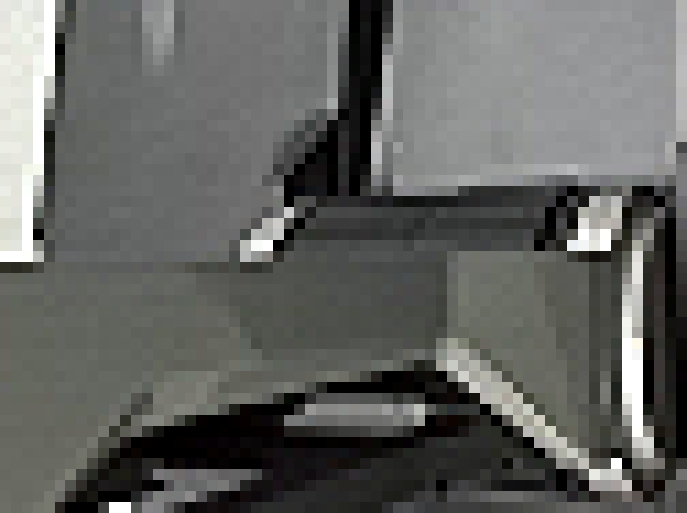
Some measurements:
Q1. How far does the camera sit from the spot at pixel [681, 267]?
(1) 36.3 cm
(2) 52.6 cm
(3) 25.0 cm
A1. (1)

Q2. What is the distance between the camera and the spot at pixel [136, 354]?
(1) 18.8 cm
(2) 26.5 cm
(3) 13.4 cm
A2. (1)

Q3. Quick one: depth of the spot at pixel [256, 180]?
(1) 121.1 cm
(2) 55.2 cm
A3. (2)

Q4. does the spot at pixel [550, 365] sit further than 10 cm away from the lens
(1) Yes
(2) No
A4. (1)

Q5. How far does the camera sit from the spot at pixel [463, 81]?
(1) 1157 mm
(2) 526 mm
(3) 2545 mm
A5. (2)

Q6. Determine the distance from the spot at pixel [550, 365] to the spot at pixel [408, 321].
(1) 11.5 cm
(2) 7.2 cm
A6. (2)

